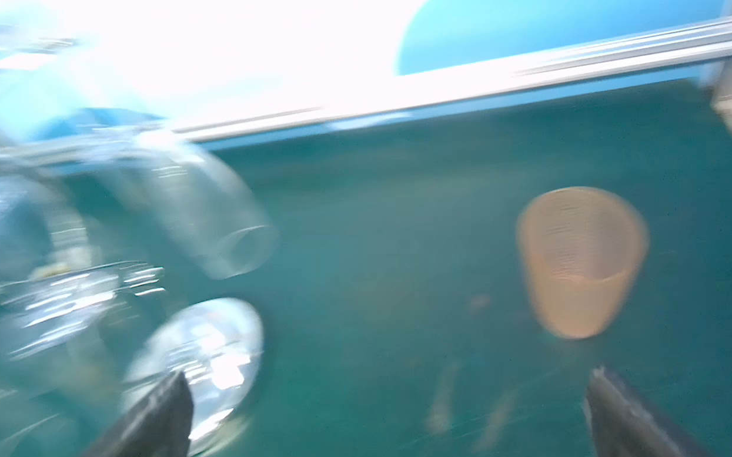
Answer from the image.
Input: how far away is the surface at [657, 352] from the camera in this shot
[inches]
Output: 13.4
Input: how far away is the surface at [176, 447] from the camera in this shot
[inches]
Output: 3.9
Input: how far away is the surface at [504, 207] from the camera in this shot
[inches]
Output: 18.4
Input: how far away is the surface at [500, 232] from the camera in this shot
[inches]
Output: 17.7
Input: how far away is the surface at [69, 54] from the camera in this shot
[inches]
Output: 24.1
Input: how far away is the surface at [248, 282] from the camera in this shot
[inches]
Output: 20.7
